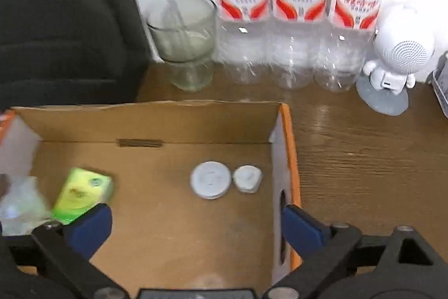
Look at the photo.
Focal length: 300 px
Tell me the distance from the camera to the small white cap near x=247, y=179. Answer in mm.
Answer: Along the camera's viewing axis, the small white cap near x=247, y=179 is 298 mm out.
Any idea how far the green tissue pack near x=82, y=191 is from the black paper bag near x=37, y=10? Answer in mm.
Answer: Straight-line distance, the green tissue pack near x=82, y=191 to the black paper bag near x=37, y=10: 206 mm.
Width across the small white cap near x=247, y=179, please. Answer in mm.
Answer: Width-wise, the small white cap near x=247, y=179 comes in at 29 mm.
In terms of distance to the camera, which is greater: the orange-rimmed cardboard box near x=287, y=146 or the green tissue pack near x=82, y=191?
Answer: Ranking the orange-rimmed cardboard box near x=287, y=146 and the green tissue pack near x=82, y=191 by depth, the farther comes out as the green tissue pack.
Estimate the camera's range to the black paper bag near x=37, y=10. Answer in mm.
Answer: The black paper bag near x=37, y=10 lies at roughly 270 mm from the camera.
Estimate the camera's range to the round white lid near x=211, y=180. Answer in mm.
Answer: Measured from the camera, the round white lid near x=211, y=180 is 300 mm away.
